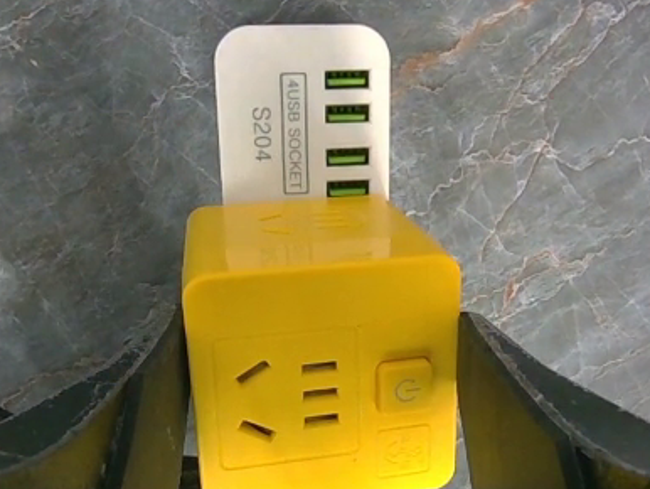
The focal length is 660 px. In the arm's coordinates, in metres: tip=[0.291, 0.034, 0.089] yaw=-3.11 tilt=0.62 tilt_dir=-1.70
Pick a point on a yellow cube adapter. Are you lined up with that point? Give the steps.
Yellow cube adapter: at (322, 300)
Spot straight below the gripper: (326, 328)
Offset right in the image ≈ -0.002 m
Offset up in the image ≈ 0.011 m
Image right, in the arm's axes = (cos(yaw), sin(yaw)) = (cos(-3.11), sin(-3.11)) = (-1.000, -0.032)
Image up, in the arm's axes = (-sin(yaw), cos(yaw)) = (0.032, -1.000)
Move = offset right · image right + offset up · image up = -0.002 · (-1.000, -0.032) + 0.011 · (0.032, -1.000) = (0.002, -0.011) m
Goal = tip + move = (0.291, 0.034) + (0.002, -0.011) = (0.293, 0.023) m
Distance to move = √(0.002² + (-0.011)²) = 0.011 m
Lined up (within 0.02 m)? 0.011 < 0.02, so yes
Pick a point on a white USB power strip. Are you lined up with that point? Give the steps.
White USB power strip: at (302, 91)
Spot straight below the gripper: (326, 328)
Offset right in the image ≈ -0.001 m
Offset up in the image ≈ 0.051 m
Image right, in the arm's axes = (cos(yaw), sin(yaw)) = (cos(-3.11), sin(-3.11)) = (-1.000, -0.032)
Image up, in the arm's axes = (-sin(yaw), cos(yaw)) = (0.032, -1.000)
Move = offset right · image right + offset up · image up = -0.001 · (-1.000, -0.032) + 0.051 · (0.032, -1.000) = (0.003, -0.051) m
Goal = tip + move = (0.291, 0.034) + (0.003, -0.051) = (0.294, -0.017) m
Distance to move = √(0.003² + (-0.051)²) = 0.051 m
Lined up (within 0.02 m)? 0.051 ≥ 0.02, so no
